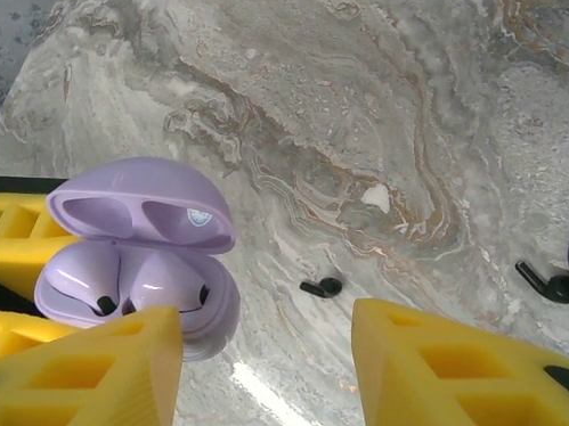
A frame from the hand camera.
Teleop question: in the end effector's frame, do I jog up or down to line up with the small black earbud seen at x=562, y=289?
The gripper should go down.
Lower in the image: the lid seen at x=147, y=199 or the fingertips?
In the image, the fingertips appear lower than the lid seen at x=147, y=199.
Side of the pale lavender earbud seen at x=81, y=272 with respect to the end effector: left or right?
Should be left.
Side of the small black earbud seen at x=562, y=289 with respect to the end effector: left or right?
Should be right.
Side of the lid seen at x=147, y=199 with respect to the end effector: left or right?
Should be left.
